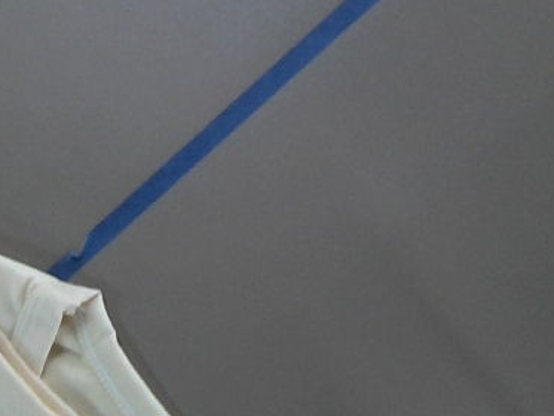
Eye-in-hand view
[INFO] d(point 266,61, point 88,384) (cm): 16
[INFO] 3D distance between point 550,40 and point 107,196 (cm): 19
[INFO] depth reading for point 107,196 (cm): 29
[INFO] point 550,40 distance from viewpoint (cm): 28
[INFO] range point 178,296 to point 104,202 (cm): 5
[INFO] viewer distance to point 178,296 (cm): 28
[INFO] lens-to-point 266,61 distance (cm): 29
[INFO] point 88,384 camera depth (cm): 28
